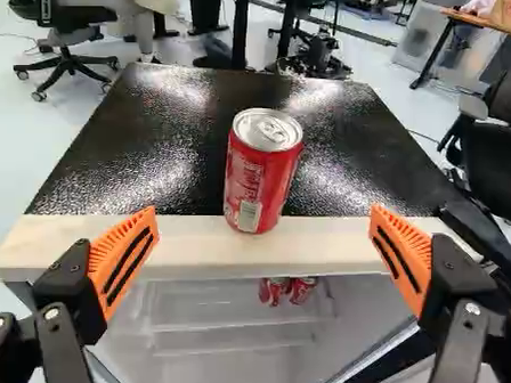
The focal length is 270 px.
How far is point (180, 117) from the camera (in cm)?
36.9
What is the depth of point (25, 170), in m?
1.256
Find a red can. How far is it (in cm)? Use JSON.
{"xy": [265, 139], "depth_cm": 19.5}
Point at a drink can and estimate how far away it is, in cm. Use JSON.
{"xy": [302, 285], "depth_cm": 52.3}
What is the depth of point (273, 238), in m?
0.247
